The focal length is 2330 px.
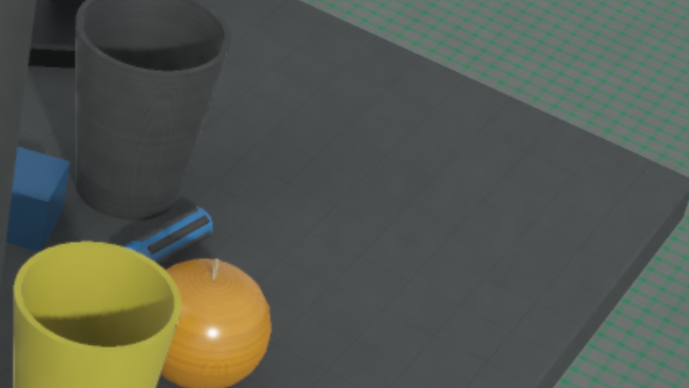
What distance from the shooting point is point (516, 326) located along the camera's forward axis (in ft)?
3.833

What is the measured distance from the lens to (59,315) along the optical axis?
3.305 ft

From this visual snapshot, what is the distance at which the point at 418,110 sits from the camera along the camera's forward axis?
4.277ft

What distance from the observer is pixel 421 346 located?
1.142 m

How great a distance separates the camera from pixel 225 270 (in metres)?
1.070

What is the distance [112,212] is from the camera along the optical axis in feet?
3.851

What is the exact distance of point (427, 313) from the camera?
1.163m

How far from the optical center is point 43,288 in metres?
0.992

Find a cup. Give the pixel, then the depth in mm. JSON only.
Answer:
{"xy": [87, 385], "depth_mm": 955}
